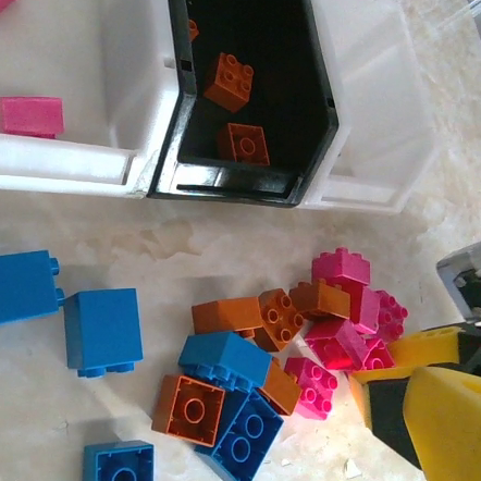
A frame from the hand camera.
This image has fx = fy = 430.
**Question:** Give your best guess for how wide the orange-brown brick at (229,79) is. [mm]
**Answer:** About 35 millimetres, judging by the image.

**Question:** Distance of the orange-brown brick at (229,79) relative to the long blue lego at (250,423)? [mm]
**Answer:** The distance is about 237 millimetres.

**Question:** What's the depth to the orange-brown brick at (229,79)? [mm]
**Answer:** 318 millimetres from the camera.

